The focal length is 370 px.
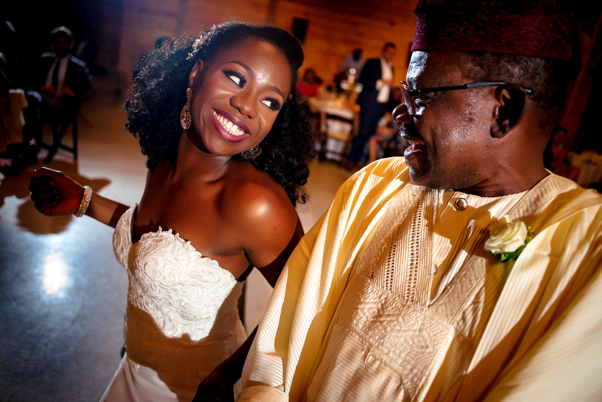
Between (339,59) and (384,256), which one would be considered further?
(339,59)

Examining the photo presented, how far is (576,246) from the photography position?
79 centimetres

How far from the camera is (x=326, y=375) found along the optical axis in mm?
1058

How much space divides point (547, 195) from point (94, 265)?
144 inches

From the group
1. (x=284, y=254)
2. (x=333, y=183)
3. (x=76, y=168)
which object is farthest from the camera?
(x=333, y=183)

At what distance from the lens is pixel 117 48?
12539mm

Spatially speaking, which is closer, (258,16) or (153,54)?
(153,54)

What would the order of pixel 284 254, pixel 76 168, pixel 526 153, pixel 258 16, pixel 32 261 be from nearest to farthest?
pixel 526 153 < pixel 284 254 < pixel 32 261 < pixel 76 168 < pixel 258 16

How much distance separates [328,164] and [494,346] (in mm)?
7941

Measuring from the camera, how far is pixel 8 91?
478 centimetres

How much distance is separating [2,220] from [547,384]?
4.77m

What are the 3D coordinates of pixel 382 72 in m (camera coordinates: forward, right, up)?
(7.94, 1.74, 2.74)

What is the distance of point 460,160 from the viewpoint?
976 millimetres

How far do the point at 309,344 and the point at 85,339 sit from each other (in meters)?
2.23

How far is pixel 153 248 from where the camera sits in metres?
1.48

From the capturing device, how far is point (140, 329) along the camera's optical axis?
1.65 metres

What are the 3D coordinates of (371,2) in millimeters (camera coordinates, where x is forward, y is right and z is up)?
(11984, 2278, 6364)

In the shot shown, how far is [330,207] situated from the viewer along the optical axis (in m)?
1.25

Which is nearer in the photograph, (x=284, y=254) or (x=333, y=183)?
(x=284, y=254)

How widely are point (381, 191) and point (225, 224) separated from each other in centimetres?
63

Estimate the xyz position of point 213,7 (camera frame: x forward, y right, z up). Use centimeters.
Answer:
(1178, -275, 611)

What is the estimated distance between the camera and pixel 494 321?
2.73 feet

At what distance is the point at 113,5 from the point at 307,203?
1094cm
